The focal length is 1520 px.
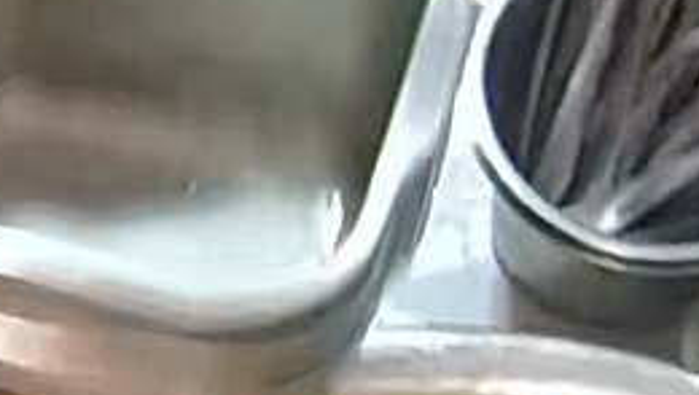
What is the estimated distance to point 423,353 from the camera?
1.610 feet

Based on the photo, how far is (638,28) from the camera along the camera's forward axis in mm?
585

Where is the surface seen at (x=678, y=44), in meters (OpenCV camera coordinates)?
(0.125, -0.058, 0.580)

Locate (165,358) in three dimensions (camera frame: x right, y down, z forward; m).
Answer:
(-0.033, 0.029, 0.275)

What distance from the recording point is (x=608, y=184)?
602 mm

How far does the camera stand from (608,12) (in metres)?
0.597

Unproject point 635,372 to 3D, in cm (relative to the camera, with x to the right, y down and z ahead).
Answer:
(9.2, 5.6, 48.6)

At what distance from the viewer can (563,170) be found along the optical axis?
0.615 meters

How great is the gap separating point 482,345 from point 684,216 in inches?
4.82

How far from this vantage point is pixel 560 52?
0.606 meters

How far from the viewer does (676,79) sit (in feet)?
1.925

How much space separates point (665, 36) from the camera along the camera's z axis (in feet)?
1.919

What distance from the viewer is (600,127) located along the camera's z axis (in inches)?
23.83

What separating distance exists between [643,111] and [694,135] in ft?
0.076
